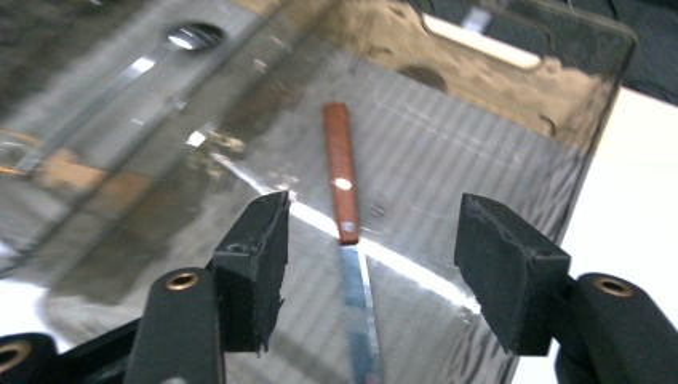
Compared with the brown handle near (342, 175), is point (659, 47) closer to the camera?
no
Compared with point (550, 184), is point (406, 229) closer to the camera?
no
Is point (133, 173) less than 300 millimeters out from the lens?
yes
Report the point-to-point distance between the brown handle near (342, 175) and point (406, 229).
about 52 millimeters
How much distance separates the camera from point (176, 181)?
about 219 millimeters
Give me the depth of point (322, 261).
about 205 millimeters
